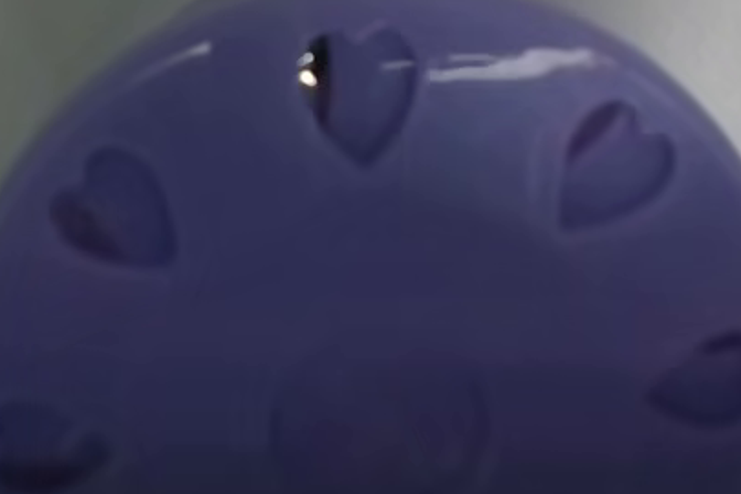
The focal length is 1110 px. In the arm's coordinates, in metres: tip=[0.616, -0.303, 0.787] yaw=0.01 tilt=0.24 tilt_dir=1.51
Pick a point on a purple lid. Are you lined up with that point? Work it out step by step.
Purple lid: pixel (375, 288)
Spot straight below the gripper: (310, 382)
Offset right in the image ≈ 0.002 m
Offset up in the image ≈ 0.020 m
Image right, in the arm's axes = (cos(yaw), sin(yaw)) = (cos(0.01), sin(0.01)) = (1.000, 0.010)
Image up, in the arm's axes = (-sin(yaw), cos(yaw)) = (-0.010, 1.000)
Move = offset right × image right + offset up × image up = 0.002 × (1.000, 0.010) + 0.020 × (-0.010, 1.000) = (0.002, 0.020) m
New position = tip + move = (0.616, -0.303) + (0.002, 0.020) = (0.618, -0.283) m
Distance to move = √(0.002² + 0.020²) = 0.02010 m
Lined up (within 0.02 m)? 0.02010 ≥ 0.02, so no
